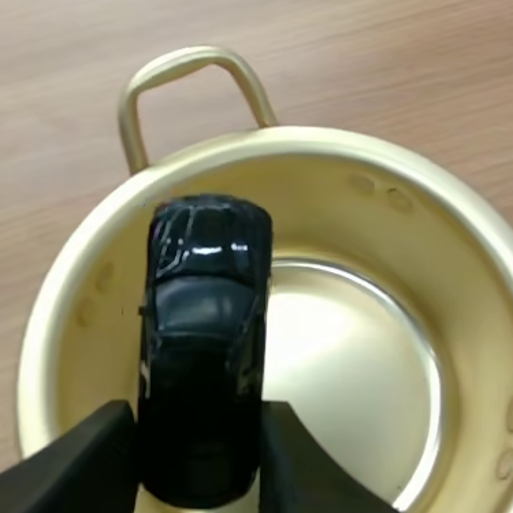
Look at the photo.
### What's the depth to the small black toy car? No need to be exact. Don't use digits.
ten centimetres

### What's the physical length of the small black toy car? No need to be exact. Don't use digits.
seven centimetres

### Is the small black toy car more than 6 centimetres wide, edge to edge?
nope

